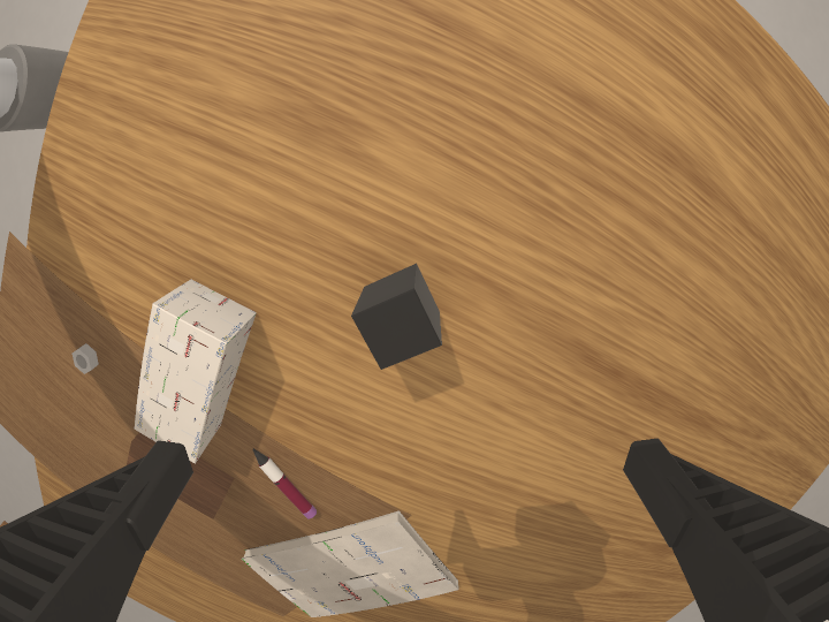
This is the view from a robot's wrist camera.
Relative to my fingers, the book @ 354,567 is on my left.
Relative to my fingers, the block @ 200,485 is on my left.
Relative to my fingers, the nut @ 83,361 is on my left.
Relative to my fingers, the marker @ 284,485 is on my left.
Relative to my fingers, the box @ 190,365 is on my left.
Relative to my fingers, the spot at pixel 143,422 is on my left.
